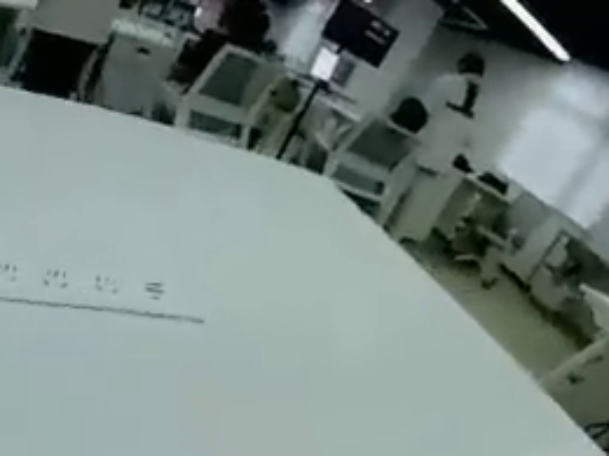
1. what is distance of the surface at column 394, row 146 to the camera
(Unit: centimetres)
Roughly 280.9 cm
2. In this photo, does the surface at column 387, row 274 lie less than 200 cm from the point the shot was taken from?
Yes
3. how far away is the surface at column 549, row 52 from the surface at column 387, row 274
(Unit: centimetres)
Roughly 553.9 cm
